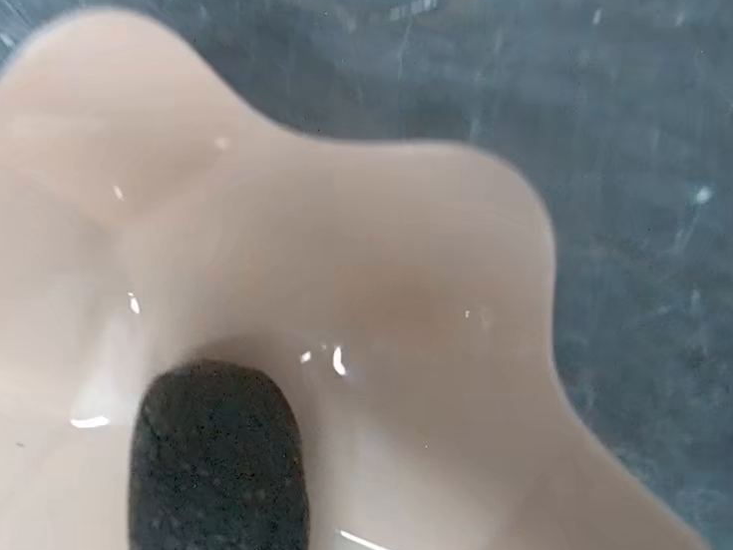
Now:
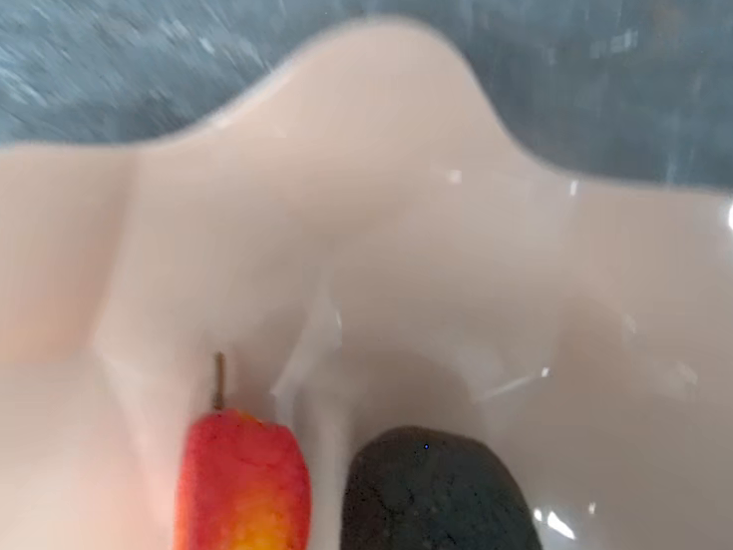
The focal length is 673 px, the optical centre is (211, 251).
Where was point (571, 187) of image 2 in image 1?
[321, 149]
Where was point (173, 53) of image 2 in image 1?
out of view
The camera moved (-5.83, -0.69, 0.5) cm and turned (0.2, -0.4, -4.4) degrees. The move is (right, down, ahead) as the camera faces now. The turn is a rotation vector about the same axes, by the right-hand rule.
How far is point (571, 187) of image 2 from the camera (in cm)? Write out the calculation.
In image 1: (321, 149)
Lens distortion: small
With the camera's turn undone = (321, 149) rotated by (-0.2, 0.4, 4.4) degrees = (333, 160)
Disparity in x = 333 - 571 = -238 px
Pixels from centre = 333 - 211 = 122 px
Depth = (focal length × move right - pixels from centre × move ahead) / disparity = (673 × (-5.83) - 122 × 0.5) / (-238) = (-3923.59 - 61) / (-238) = -3984.59 / (-238) = 16.7 cm
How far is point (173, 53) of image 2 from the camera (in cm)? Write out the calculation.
In image 1: out of view, so can't triangulate
Depth ≈ 21.2 cm
